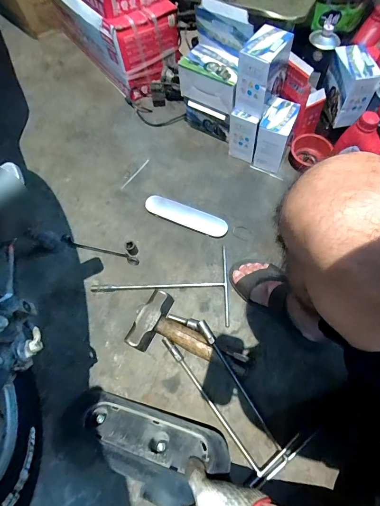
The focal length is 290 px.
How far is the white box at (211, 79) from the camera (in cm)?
75.2
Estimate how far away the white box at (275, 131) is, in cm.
79.2
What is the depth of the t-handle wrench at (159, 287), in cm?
66.2
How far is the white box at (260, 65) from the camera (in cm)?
68.5
